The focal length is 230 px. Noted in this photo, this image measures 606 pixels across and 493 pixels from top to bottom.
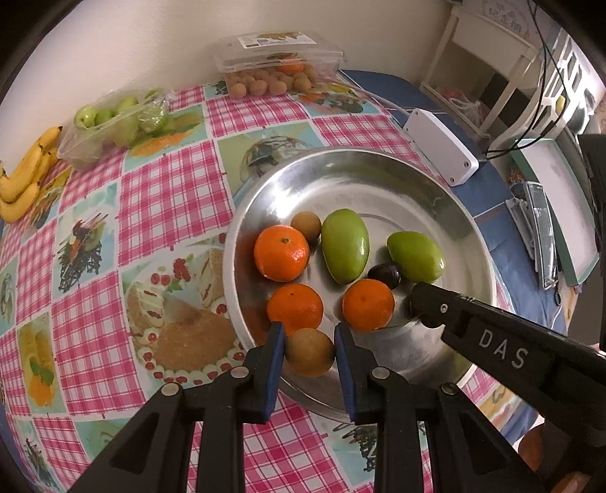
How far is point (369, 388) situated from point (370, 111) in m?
0.346

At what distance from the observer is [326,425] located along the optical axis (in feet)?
0.464

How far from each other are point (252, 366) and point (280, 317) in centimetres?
6.3

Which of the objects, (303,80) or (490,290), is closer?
(490,290)

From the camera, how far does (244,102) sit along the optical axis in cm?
26.8

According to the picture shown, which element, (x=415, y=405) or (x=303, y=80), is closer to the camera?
(x=415, y=405)

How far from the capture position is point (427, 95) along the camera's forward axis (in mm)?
399

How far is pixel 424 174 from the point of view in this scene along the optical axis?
20.0 centimetres

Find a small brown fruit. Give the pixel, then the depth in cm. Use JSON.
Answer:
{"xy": [306, 226], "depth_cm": 17.6}

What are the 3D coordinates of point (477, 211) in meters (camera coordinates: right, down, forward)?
(0.224, -0.072, 0.240)

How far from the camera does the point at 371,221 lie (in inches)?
8.19

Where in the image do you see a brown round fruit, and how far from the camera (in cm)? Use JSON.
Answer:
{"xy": [310, 352], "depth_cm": 10.2}

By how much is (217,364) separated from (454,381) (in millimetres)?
176

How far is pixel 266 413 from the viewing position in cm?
6.3

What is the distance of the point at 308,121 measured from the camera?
25.1cm

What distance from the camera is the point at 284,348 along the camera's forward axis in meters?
0.109

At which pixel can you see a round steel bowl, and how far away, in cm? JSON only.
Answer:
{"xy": [379, 167], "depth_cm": 20.8}

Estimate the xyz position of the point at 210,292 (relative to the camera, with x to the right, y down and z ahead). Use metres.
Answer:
(-0.075, 0.020, 0.168)

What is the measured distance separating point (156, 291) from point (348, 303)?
15.2cm

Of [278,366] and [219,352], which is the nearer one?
[278,366]
